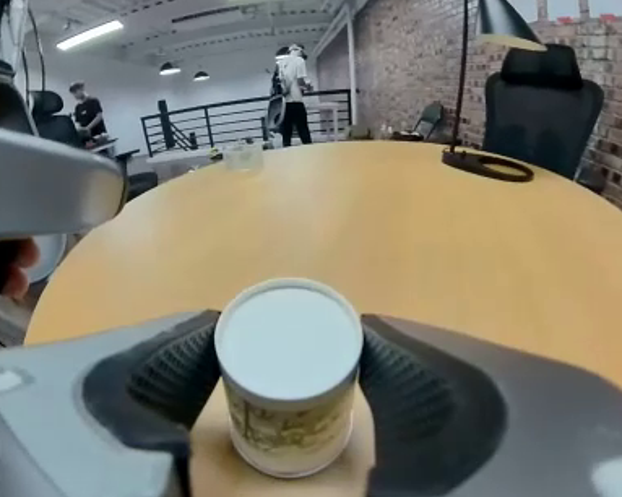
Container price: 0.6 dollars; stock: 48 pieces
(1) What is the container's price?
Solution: The container's price is 0.6 dollars.
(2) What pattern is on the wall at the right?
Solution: Exposed brick pattern
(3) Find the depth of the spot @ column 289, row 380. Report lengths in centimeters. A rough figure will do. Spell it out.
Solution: eight centimetres
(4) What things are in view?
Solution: Table, container, gripper, lamp, chairs, people, railing
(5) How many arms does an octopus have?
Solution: Eight arms
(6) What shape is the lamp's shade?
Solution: Cone-shaped
